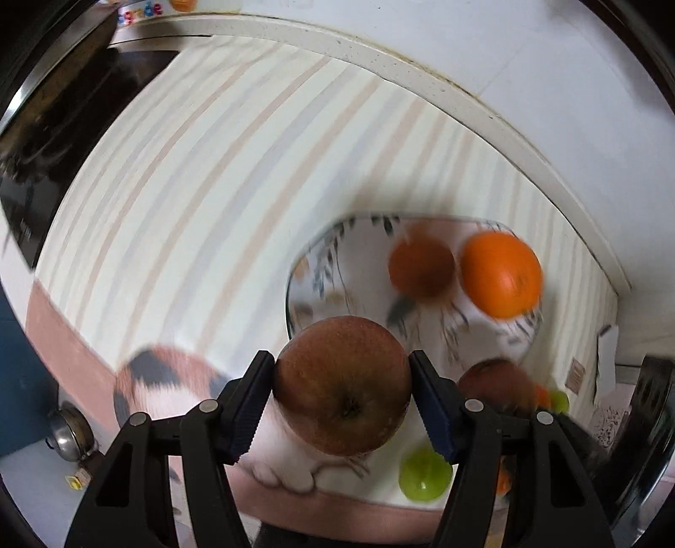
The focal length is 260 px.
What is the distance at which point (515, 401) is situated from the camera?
12.6 cm

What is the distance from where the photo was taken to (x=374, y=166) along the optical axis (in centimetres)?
24.6

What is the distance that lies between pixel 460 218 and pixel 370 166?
0.370 ft

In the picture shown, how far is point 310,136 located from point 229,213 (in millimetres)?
116

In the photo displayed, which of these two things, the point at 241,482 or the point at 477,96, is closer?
the point at 241,482

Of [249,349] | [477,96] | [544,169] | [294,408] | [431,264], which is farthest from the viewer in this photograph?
[544,169]

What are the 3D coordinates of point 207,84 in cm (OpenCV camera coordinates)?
(-17.0, -26.0, 22.4)

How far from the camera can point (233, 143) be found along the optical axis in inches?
8.83

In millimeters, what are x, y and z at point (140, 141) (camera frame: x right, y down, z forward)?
(-240, -175, 205)

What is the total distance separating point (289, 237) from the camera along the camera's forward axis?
8.87 inches

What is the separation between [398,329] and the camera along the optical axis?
8.89 inches

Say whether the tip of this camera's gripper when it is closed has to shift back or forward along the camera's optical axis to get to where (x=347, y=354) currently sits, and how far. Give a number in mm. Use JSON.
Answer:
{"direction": "back", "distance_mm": 36}

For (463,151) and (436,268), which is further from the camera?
(463,151)

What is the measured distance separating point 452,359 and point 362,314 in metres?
0.103

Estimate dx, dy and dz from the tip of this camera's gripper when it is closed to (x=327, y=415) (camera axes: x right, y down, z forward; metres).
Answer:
(-0.004, 0.015, -0.040)

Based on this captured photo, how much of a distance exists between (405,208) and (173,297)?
9.44 inches

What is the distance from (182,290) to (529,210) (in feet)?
1.415

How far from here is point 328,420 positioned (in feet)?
0.297

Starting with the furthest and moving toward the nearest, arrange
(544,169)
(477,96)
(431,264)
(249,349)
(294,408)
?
(544,169) → (477,96) → (249,349) → (431,264) → (294,408)

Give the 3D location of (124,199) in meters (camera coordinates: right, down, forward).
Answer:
(-0.235, -0.095, 0.199)

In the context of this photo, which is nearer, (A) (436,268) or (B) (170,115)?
(A) (436,268)

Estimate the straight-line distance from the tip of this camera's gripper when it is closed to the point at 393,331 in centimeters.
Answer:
10.6

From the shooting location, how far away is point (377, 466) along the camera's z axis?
21.7 cm

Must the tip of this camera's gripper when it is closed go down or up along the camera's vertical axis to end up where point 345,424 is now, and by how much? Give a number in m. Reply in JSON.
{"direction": "down", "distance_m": 0.019}

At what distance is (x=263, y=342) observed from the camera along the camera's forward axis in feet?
0.700

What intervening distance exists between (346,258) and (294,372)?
138 mm

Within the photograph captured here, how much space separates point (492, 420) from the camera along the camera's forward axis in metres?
0.063
